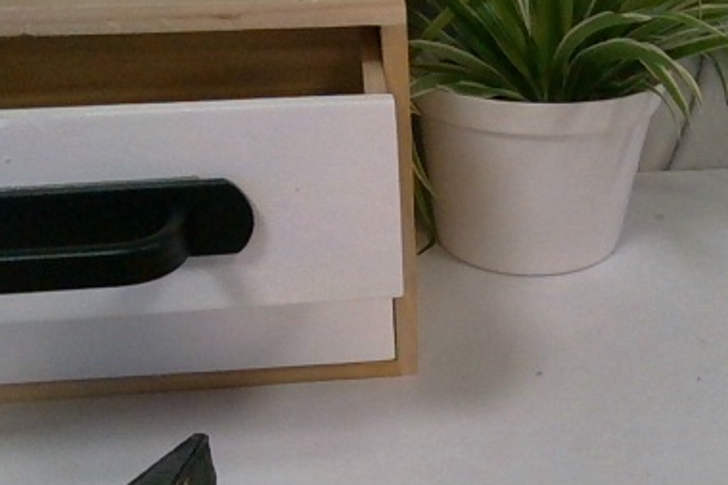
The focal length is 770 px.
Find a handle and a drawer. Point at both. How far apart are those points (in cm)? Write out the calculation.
Handle: at (27, 240), depth ≈ 25.9 cm
Drawer: at (294, 196), depth ≈ 27.1 cm
Difference in the image plane ≈ 9.1 cm
Depth difference = 27.1 - 25.9 = 1.2 cm
Total distance = √(difference in the image plane² + depth difference²) = √(9.1² + 1.2²) = 9.2 cm
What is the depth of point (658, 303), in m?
0.513
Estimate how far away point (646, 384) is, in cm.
43.9
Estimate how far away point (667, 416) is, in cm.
41.3
